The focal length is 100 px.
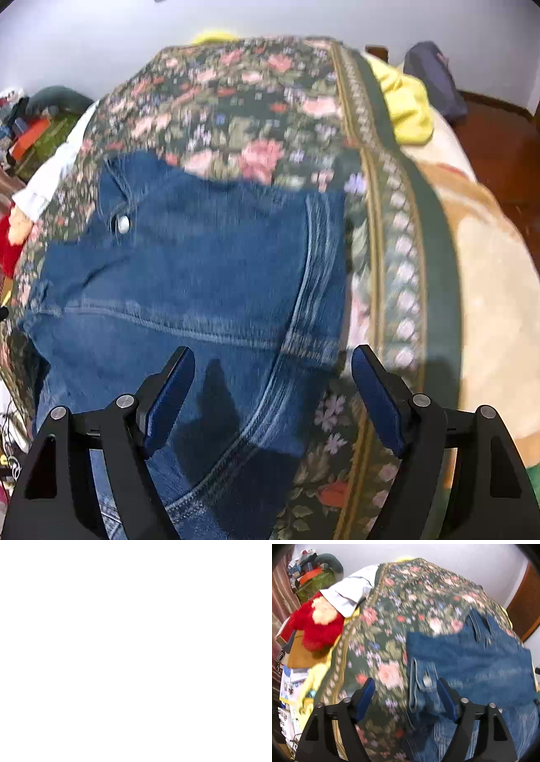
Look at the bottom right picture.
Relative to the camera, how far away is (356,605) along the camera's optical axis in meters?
0.334

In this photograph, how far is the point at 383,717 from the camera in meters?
0.155

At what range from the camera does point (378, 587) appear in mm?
369

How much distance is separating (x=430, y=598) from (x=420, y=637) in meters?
0.168

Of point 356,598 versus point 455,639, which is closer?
point 455,639

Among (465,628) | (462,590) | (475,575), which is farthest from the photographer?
(475,575)

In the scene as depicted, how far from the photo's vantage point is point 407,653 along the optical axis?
0.233 meters

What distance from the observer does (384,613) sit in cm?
27.3

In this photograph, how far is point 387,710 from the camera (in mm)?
162

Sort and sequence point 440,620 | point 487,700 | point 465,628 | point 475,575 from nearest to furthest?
1. point 487,700
2. point 465,628
3. point 440,620
4. point 475,575

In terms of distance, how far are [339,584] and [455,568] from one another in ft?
4.750

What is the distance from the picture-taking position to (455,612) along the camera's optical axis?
0.290m

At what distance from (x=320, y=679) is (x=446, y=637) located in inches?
13.14

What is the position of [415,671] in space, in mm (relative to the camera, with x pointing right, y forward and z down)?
(18, 201, 35)

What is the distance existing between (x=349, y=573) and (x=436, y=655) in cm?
156.5

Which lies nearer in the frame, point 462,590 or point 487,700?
point 487,700

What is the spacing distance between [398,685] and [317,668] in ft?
0.681

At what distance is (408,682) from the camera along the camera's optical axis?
0.204 m

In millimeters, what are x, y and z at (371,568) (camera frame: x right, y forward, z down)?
(-208, 449, -511)

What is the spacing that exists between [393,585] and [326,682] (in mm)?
416

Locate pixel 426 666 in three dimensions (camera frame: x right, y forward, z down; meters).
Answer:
(0.041, 0.210, 0.028)

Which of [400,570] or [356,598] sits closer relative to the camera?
[356,598]

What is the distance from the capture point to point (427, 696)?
18.2 cm
